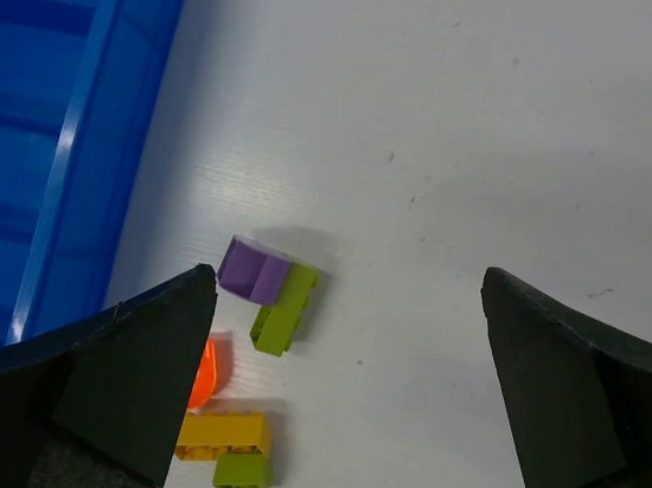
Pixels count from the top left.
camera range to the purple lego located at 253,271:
29.4 cm
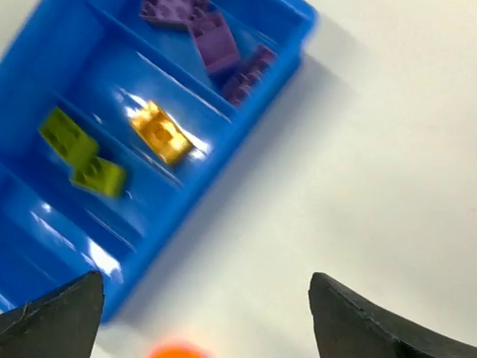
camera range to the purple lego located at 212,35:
32.9 cm
